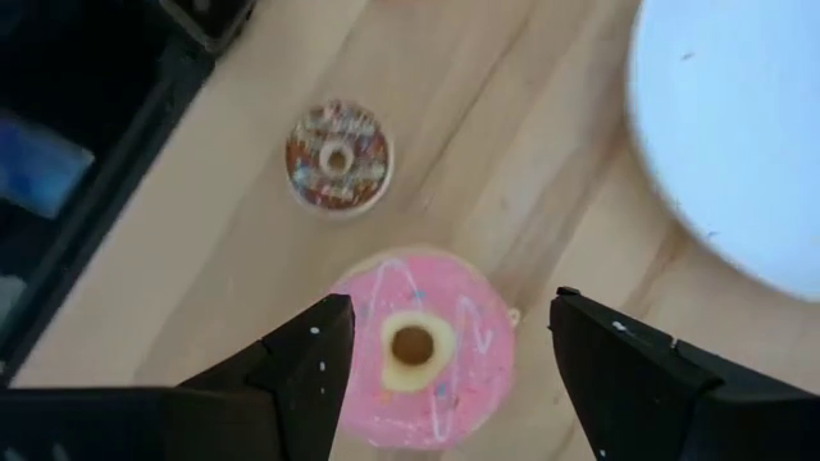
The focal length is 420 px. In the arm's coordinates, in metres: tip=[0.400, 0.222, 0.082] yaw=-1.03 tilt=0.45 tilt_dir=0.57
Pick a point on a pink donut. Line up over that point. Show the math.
Pink donut: at (417, 346)
Going straight down, the gripper lands at: (440, 292)
Gap right in the image ~ -0.009 m
Gap up in the image ~ -0.023 m
Image right, in the arm's axes = (cos(yaw), sin(yaw)) = (cos(-1.03), sin(-1.03)) = (0.515, -0.857)
Image up, in the arm's axes = (-sin(yaw), cos(yaw)) = (0.857, 0.515)
Move = gap right * image right + gap up * image up = -0.009 * (0.515, -0.857) + (-0.023) * (0.857, 0.515) = (-0.024, -0.004) m
Goal = tip + move = (0.400, 0.222) + (-0.024, -0.004) = (0.376, 0.218) m
Length of the move = sqrt((-0.024)**2 + (-0.004)**2) = 0.024 m
Already lined up (within 0.02 m)? 0.024 >= 0.02, so no
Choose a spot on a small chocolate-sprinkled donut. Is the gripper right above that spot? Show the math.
Small chocolate-sprinkled donut: at (336, 156)
Going straight down, the gripper lands at: (440, 292)
Gap right in the image ~ -0.043 m
Gap up in the image ~ 0.055 m
Image right, in the arm's axes = (cos(yaw), sin(yaw)) = (cos(-1.03), sin(-1.03)) = (0.515, -0.857)
Image up, in the arm's axes = (-sin(yaw), cos(yaw)) = (0.857, 0.515)
Move = gap right * image right + gap up * image up = -0.043 * (0.515, -0.857) + 0.055 * (0.857, 0.515) = (0.025, 0.065) m
Goal = tip + move = (0.400, 0.222) + (0.025, 0.065) = (0.425, 0.287) m
Length of the move = sqrt(0.025**2 + 0.065**2) = 0.070 m
Lined up (within 0.02 m)? 0.070 >= 0.02, so no
